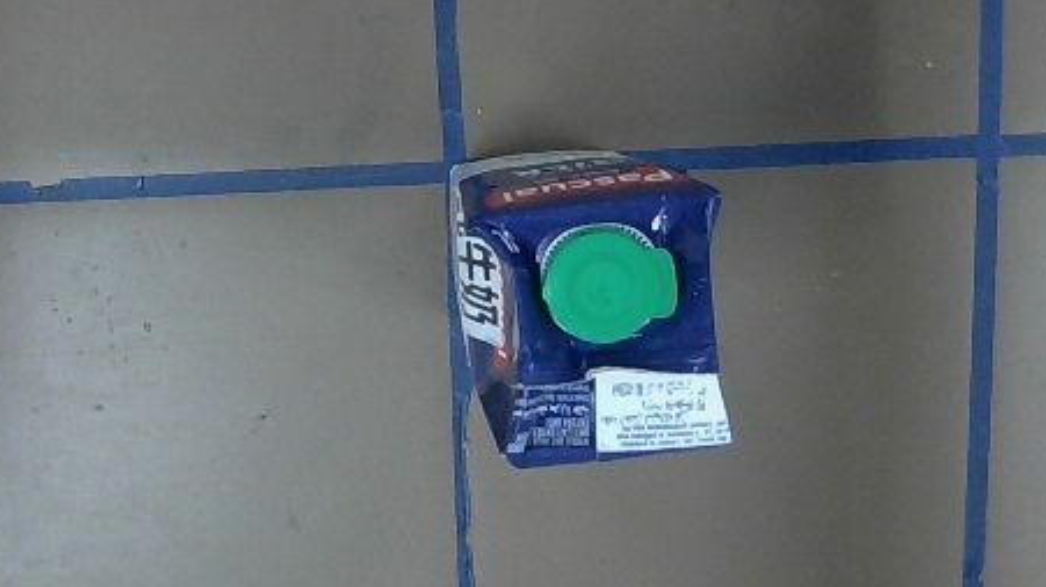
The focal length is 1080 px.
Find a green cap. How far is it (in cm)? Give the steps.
Pixel: (606, 284)
Edges: (543, 284), (676, 284)
Size in the image = 676 - 543 = 133 px
Actual size ≈ 3.6 cm
Depth = focal length * actual size / size in the image = 1080 * 3.6 / 133 = 29.2 cm
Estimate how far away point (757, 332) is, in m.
0.494
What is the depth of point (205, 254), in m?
0.490
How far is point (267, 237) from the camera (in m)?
0.489
